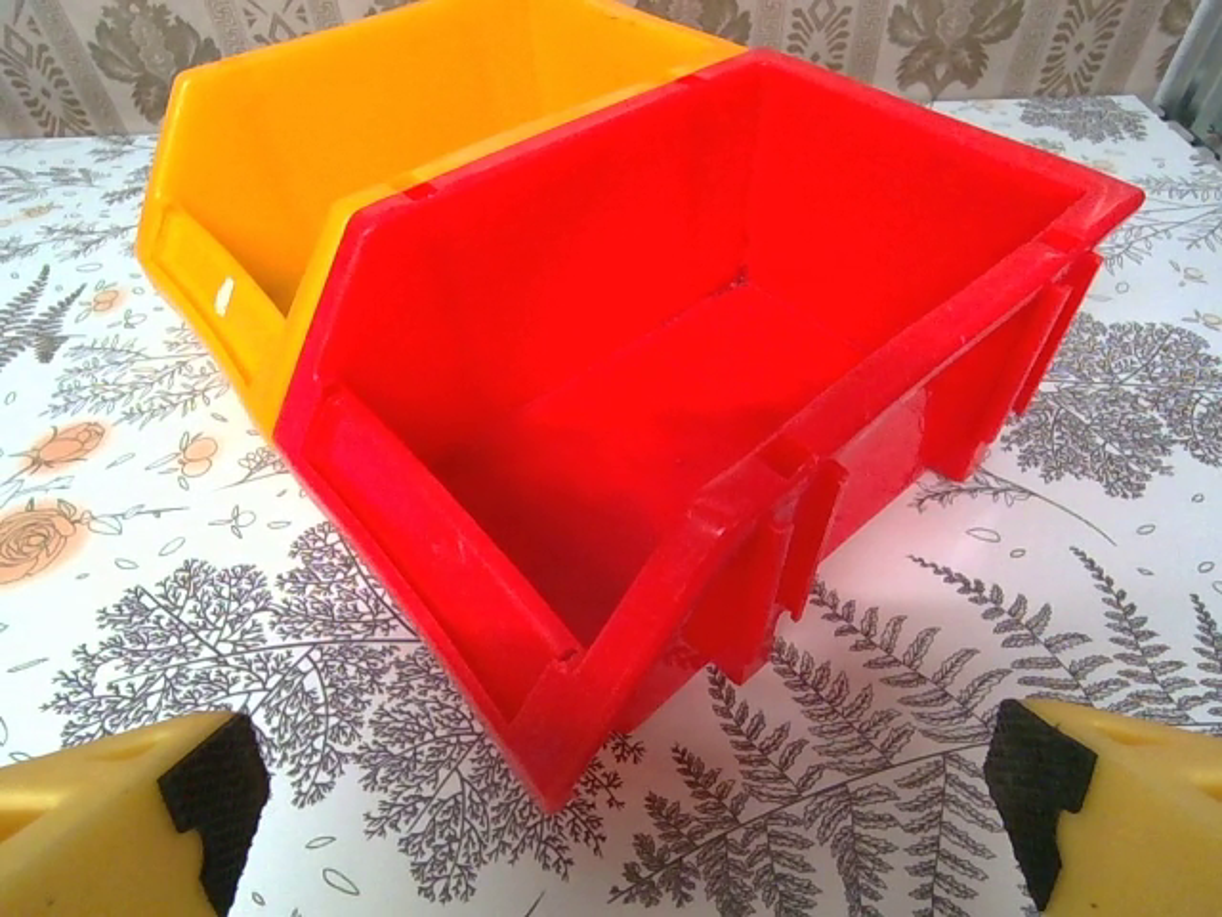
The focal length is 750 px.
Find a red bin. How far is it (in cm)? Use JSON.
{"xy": [625, 363], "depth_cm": 24.8}
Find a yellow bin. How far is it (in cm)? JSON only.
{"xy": [291, 134], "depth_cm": 25.8}
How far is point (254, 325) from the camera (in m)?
0.21
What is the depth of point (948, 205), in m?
0.20
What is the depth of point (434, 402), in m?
0.21
